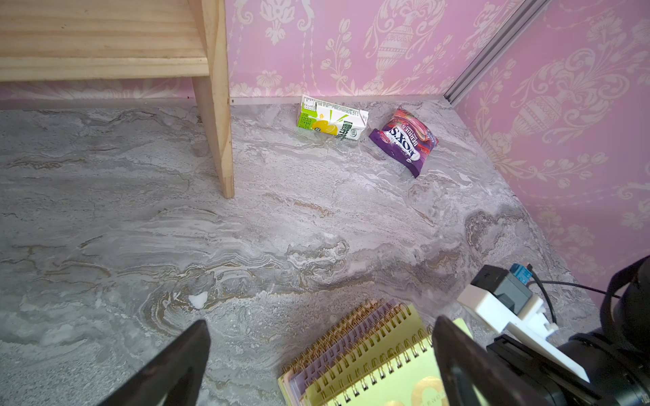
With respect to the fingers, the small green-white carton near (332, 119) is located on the right.
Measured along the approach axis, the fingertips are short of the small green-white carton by 399 millimetres.
